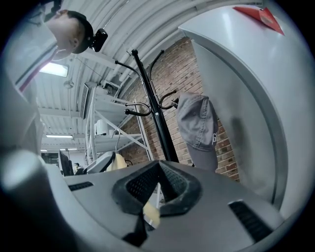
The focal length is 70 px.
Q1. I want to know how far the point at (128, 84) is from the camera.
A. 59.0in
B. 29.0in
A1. A. 59.0in

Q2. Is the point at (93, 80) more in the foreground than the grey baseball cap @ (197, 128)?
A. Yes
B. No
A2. B. No

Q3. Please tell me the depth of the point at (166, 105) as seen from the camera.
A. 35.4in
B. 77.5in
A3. A. 35.4in

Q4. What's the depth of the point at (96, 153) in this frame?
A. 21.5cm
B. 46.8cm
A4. B. 46.8cm

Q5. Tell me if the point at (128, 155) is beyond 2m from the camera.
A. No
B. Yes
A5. A. No

